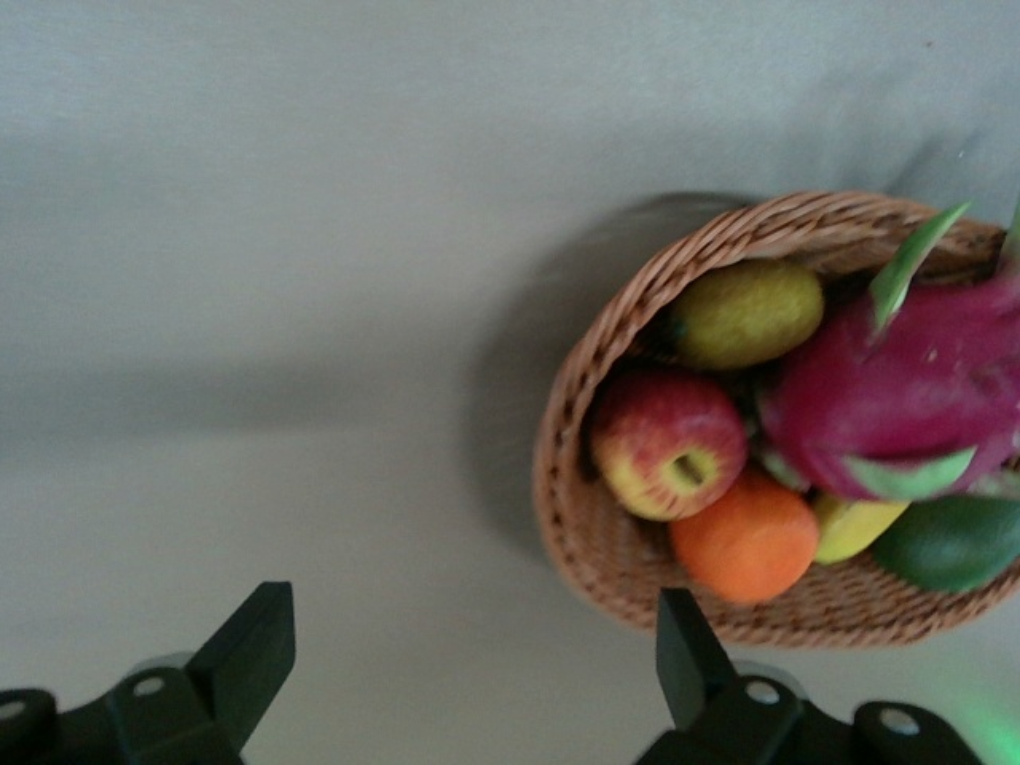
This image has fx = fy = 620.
- Which side border of the image, left or right, has less space between it and the apple at x=666, y=439?
- right
- Swinging the camera right or left would put the yellow-green fruit at x=749, y=311 farther from the centre of view. Which is it?
- left
- If the robot must leave behind whichever item appears nearer the top of the photo, which of the yellow-green fruit at x=749, y=311 or the apple at x=666, y=439 does it take?
- the apple
